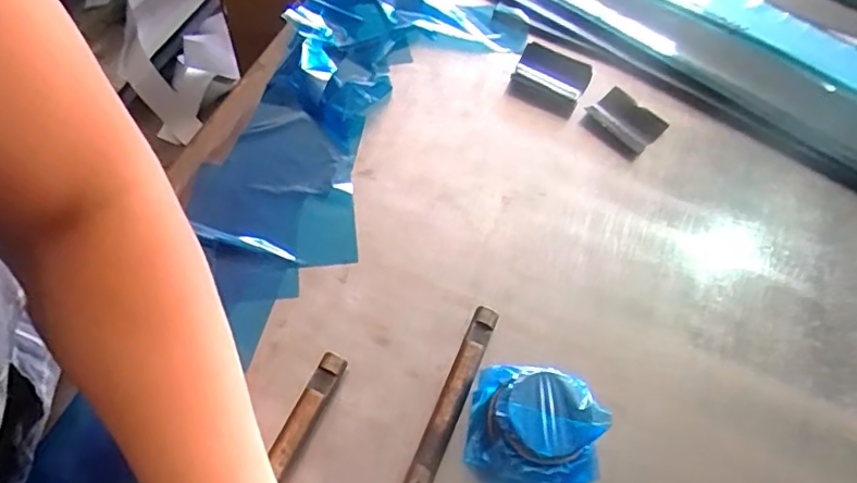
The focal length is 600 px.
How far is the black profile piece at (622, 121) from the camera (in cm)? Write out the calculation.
Endpoints: (601, 98), (654, 141)
True size ≈ 5.9 cm
Apparent size = √((654 - 601)² + (141 - 98)²) = 68 px
Depth = focal length · true size / apparent size = 600 · 5.9 / 68 = 52.1 cm
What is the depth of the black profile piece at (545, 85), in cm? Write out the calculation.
Endpoints: (517, 63), (584, 93)
True size ≈ 6.6 cm
Apparent size = √((584 - 517)² + (93 - 63)²) = 73 px
Depth = focal length · true size / apparent size = 600 · 6.6 / 73 = 54.2 cm
